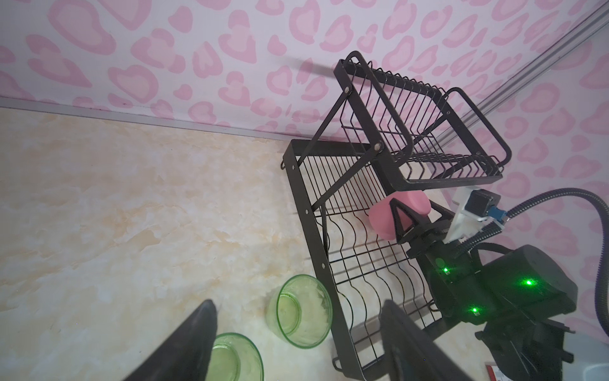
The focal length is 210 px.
For the pink cup at (382, 217), what's the left/right correction for the gripper? I need it in cm. Roughly is fine. -> 19 centimetres to the right
How far in front of the tool tip does the pink cup at (382, 217) sit along the tool axis, ignoring sideways offset? I need it in cm. Roughly is fine. -> approximately 31 centimetres
